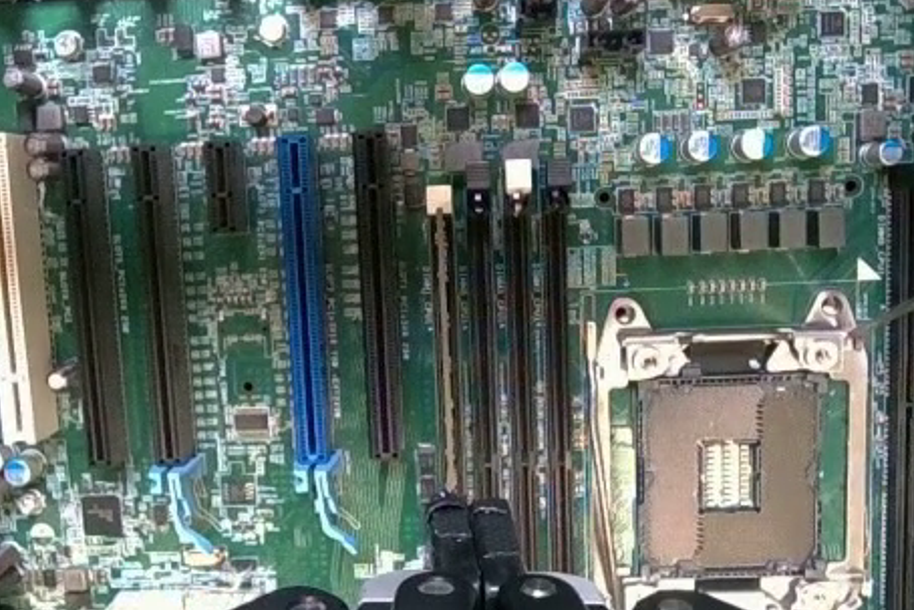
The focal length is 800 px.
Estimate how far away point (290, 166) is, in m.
0.212
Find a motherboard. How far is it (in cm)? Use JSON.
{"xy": [262, 331], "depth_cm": 22.6}
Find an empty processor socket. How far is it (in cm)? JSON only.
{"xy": [733, 470], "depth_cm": 22.2}
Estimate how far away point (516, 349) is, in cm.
21.9
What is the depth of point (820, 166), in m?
0.212
